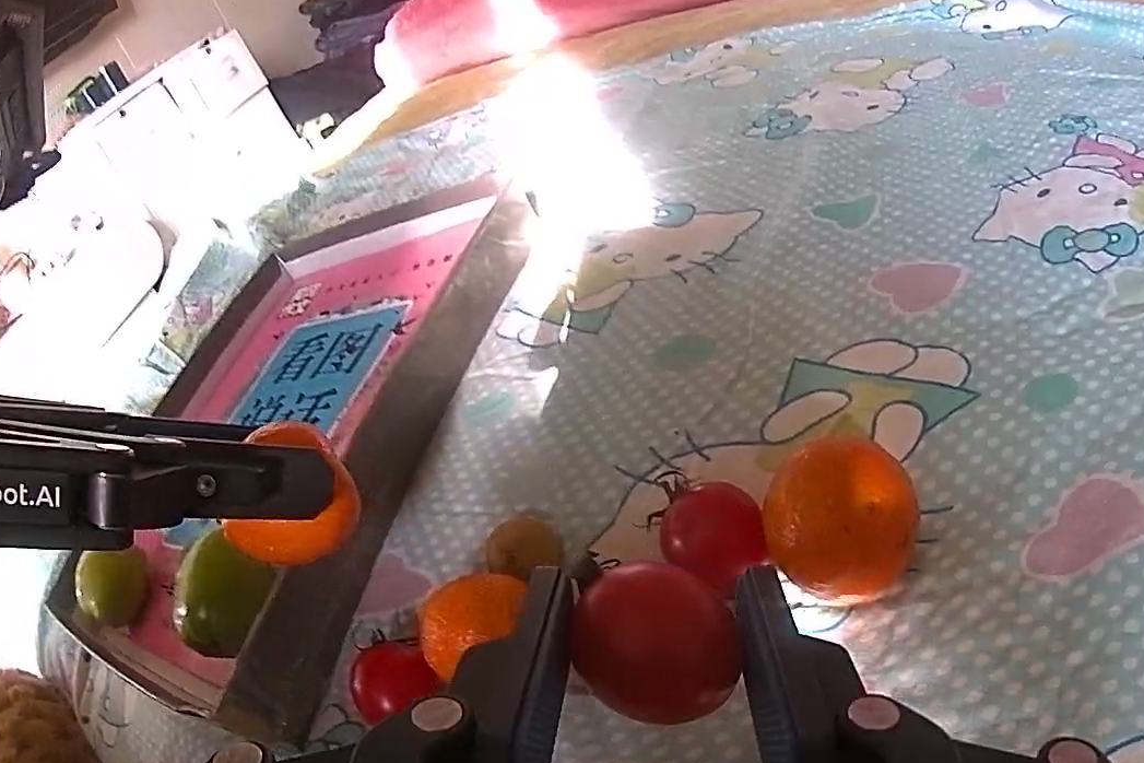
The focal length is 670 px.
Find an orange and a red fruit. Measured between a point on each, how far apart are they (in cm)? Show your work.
Orange: pixel (838, 508), depth ≈ 15.8 cm
Red fruit: pixel (710, 528), depth ≈ 17.7 cm
Difference across the image ≈ 3.1 cm
Depth difference = 17.7 - 15.8 = 1.9 cm
Straight-line distance = sqrt(difference across the image^2 + depth difference^2) = sqrt(3.1^2 + 1.9^2) = 3.6 cm
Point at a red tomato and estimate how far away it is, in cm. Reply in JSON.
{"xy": [650, 637], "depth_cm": 10.5}
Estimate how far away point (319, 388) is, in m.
0.324
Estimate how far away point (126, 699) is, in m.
0.238
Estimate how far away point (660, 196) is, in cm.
34.8
